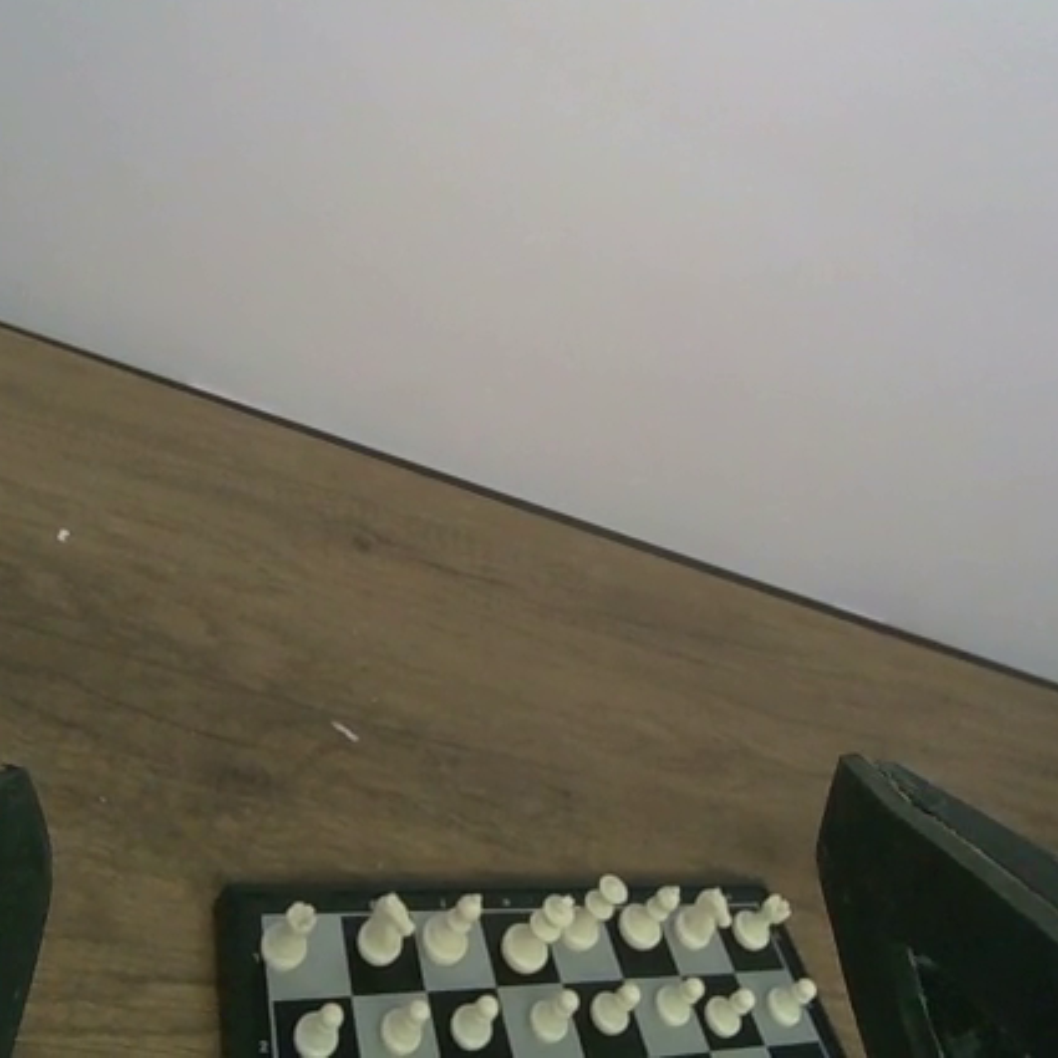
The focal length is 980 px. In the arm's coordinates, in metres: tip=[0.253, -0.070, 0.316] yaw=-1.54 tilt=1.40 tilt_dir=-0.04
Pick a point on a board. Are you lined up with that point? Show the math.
Board: at (262, 1001)
Spot straight below the gripper: below the picture
Offset right in the picture ≈ 0.048 m
Offset up in the picture ≈ 0.121 m
Picture right, in the arm's axes = (cos(yaw), sin(yaw)) = (cos(-1.54), sin(-1.54)) = (0.031, -1.000)
Picture up, in the arm's axes = (-sin(yaw), cos(yaw)) = (1.000, 0.031)
Move = offset right × picture right + offset up × picture up = 0.048 × (0.031, -1.000) + 0.121 × (1.000, 0.031) = (0.122, -0.044) m
Goal = tip + move = (0.253, -0.070) + (0.122, -0.044) = (0.375, -0.114) m
Length of the move = √(0.122² + (-0.044)²) = 0.130 m
Lined up (within 0.02 m)? 0.130 ≥ 0.02, so no
